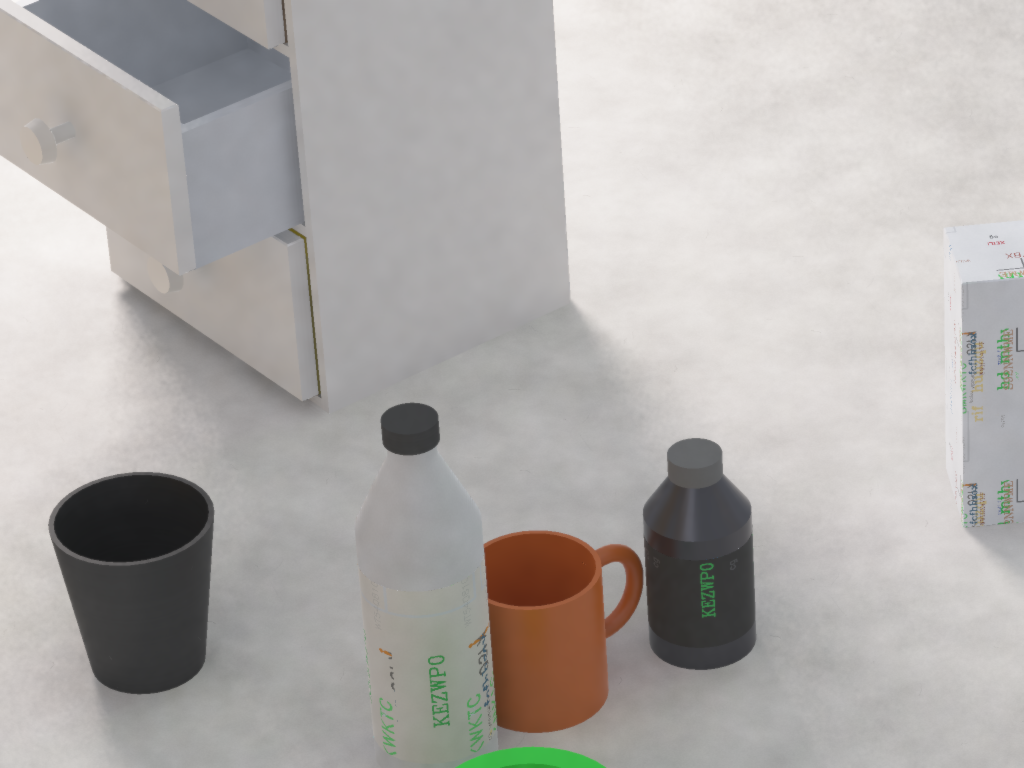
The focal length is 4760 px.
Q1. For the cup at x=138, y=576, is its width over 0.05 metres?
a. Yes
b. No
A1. a.

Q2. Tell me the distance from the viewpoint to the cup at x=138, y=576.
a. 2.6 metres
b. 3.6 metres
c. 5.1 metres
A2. a.

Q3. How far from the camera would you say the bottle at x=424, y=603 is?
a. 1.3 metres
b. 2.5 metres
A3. b.

